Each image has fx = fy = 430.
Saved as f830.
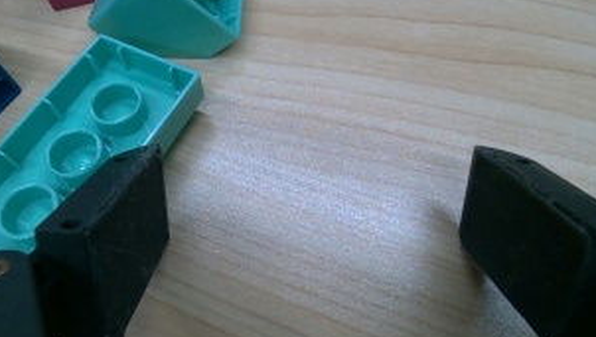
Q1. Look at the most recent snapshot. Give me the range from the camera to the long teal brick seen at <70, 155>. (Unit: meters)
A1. 0.101 meters or so.

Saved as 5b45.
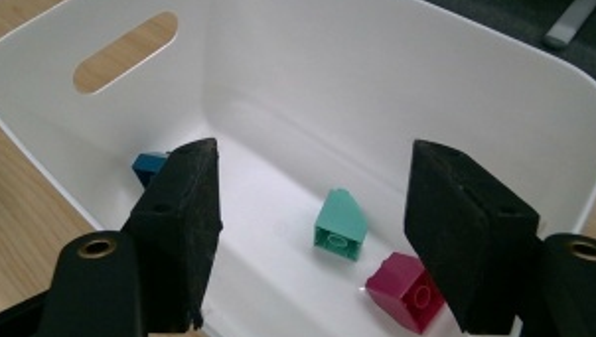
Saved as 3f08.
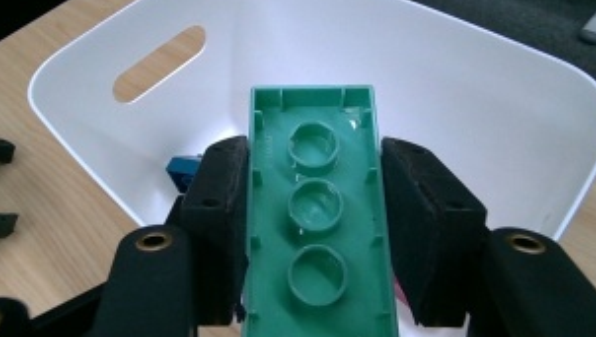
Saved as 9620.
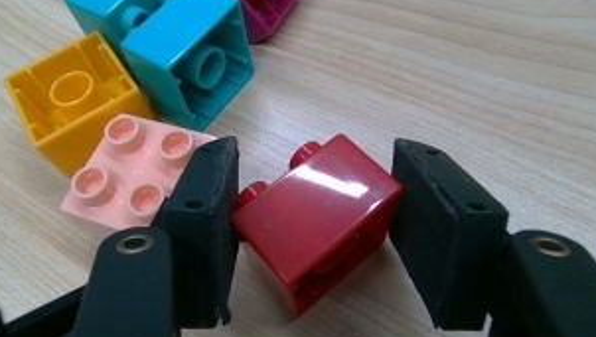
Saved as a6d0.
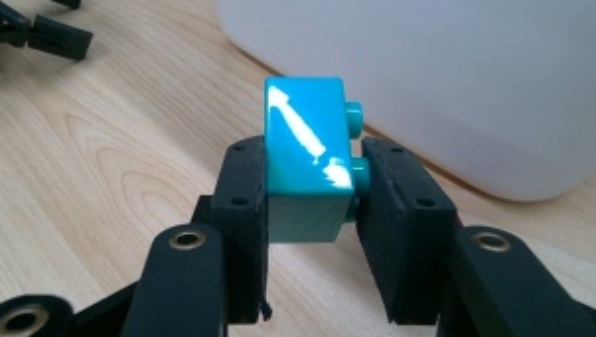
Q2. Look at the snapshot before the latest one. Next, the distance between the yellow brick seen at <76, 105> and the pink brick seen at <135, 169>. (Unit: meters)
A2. approx 0.030 meters

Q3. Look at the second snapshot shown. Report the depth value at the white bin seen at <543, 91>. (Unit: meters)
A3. Estimated at 0.201 meters.

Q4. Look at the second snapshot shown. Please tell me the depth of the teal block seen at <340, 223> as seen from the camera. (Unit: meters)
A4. It's 0.271 meters away.

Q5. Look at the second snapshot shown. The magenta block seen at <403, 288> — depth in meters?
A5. I'd say 0.251 meters.

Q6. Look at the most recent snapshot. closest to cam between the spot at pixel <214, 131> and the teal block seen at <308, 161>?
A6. The teal block seen at <308, 161> is nearer.

